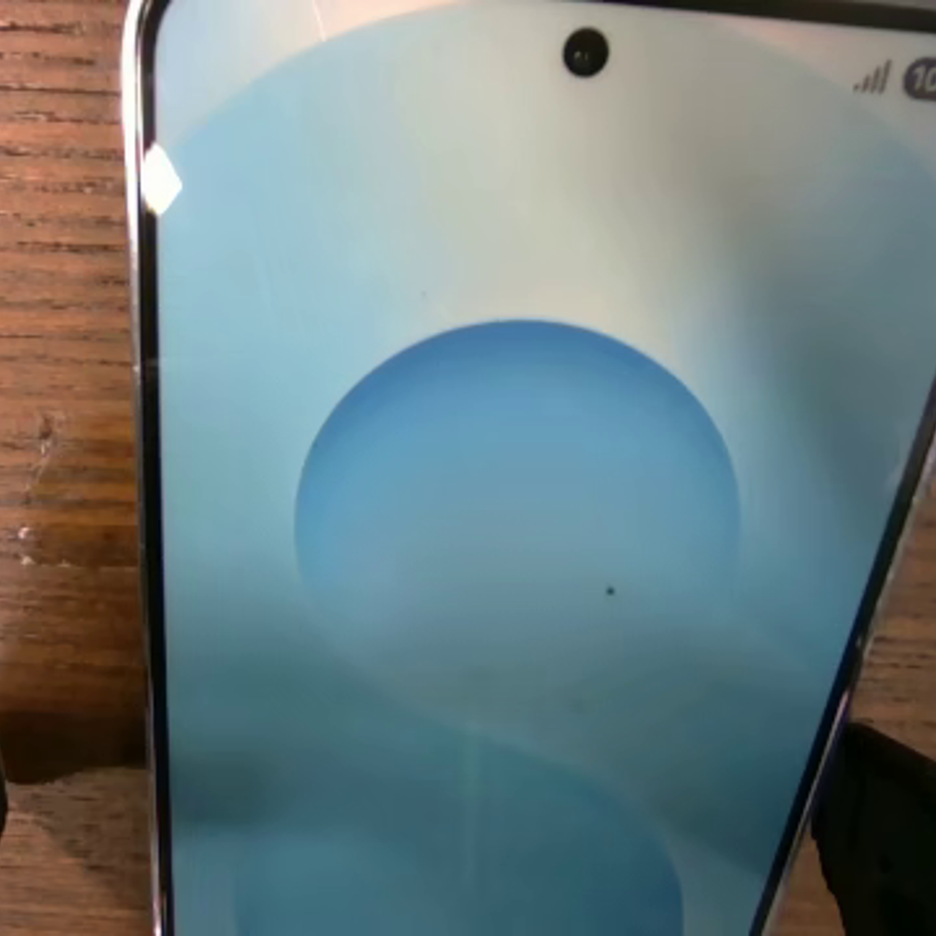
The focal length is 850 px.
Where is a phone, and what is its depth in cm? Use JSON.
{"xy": [568, 248], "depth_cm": 7.2}
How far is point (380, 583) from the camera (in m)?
0.084
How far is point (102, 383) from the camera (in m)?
0.085
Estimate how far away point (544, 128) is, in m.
0.069
